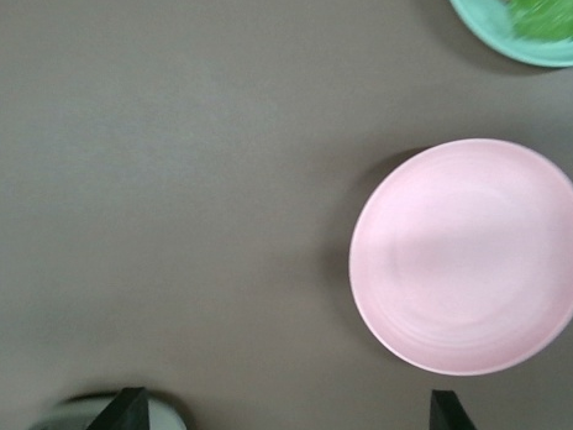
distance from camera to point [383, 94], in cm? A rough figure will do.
approximately 39 cm
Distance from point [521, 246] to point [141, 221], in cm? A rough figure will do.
approximately 33 cm
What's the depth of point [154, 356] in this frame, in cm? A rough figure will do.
approximately 44 cm
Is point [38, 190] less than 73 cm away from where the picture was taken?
yes
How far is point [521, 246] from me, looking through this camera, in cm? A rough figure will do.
approximately 40 cm
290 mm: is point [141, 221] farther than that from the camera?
yes
